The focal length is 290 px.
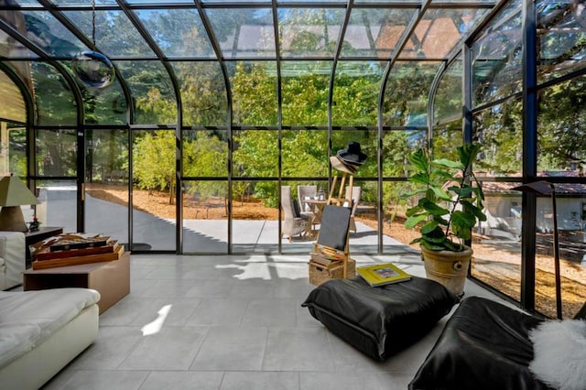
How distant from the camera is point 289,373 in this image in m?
2.14

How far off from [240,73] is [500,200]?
4670 millimetres

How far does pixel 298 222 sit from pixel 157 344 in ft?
11.4

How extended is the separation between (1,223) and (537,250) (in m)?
6.87

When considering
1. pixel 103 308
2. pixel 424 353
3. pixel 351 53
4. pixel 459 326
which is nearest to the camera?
pixel 459 326

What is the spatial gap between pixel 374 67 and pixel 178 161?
4.13 metres

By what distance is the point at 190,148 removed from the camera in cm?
559

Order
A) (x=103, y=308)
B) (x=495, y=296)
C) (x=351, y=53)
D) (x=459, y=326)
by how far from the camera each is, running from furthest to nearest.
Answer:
(x=351, y=53) > (x=495, y=296) > (x=103, y=308) > (x=459, y=326)

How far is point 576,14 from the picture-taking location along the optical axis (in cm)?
285

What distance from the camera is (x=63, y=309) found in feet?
6.97

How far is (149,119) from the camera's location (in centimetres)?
555

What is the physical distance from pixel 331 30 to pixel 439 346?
4.54 metres

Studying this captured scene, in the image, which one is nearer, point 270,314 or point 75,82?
point 270,314

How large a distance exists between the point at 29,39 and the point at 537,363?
7036 mm

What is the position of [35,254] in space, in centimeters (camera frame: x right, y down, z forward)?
(-270, 63, 300)

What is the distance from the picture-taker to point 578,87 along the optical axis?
278 centimetres

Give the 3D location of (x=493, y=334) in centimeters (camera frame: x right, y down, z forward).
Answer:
(130, 91, 186)

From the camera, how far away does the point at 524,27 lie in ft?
10.7

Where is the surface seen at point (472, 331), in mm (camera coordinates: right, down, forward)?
(1151, 880, 1842)

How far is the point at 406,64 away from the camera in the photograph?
5188 millimetres

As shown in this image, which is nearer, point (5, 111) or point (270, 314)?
point (270, 314)

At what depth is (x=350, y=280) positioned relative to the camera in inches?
115

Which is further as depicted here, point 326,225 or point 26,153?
point 26,153
